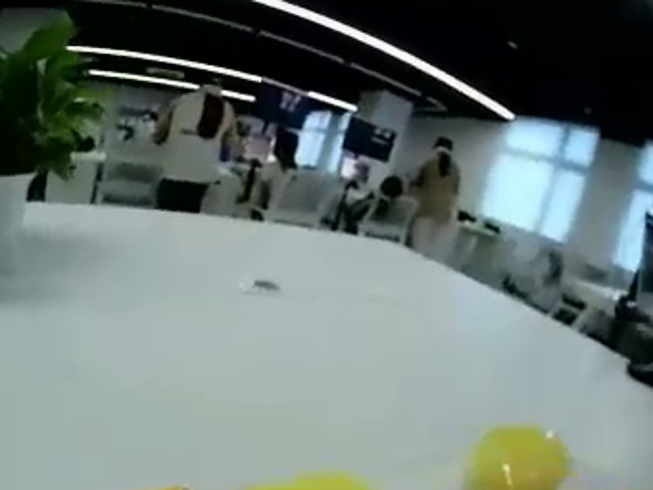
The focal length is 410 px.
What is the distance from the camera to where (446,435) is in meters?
0.318

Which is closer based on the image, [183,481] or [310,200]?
[183,481]

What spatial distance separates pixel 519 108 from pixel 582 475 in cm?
583.0

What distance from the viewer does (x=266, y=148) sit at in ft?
11.026

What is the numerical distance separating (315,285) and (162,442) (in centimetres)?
45.8

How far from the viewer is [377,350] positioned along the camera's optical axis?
47.3 centimetres

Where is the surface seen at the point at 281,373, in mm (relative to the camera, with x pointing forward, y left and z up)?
(371, 45, -120)

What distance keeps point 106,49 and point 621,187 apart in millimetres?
7277

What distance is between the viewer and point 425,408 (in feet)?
1.178

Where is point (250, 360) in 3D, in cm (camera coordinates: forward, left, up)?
(38.5, 7.7, -11.0)

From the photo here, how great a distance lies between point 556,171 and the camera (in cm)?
457.9

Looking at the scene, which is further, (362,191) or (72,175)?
(362,191)

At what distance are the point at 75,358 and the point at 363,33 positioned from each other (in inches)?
169.19

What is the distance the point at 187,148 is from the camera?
254.6 cm

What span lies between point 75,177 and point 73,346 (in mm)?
2812

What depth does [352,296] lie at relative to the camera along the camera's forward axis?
665 millimetres

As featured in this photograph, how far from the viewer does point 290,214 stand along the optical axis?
113.46 inches

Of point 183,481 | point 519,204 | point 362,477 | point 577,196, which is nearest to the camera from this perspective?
point 183,481

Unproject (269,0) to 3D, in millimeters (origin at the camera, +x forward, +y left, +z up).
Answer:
(3465, 663, 2405)

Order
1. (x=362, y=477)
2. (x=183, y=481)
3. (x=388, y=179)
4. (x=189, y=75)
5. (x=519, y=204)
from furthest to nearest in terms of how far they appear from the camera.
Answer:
(x=189, y=75)
(x=519, y=204)
(x=388, y=179)
(x=362, y=477)
(x=183, y=481)

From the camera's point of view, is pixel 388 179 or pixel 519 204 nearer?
pixel 388 179

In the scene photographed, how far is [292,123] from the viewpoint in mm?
3454

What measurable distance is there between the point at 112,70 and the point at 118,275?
20.667 ft
